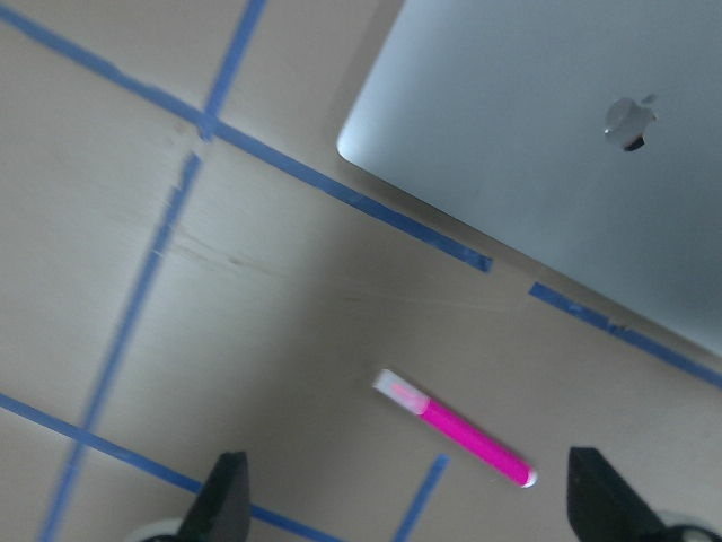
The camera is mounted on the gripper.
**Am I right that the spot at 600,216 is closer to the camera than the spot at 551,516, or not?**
yes

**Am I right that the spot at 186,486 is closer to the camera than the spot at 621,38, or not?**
no

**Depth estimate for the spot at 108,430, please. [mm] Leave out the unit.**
378

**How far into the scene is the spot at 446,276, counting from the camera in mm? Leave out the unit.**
356

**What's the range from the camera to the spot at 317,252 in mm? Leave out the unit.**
353

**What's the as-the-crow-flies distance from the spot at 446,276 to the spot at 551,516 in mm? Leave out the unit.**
203

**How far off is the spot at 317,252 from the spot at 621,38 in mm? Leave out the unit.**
231

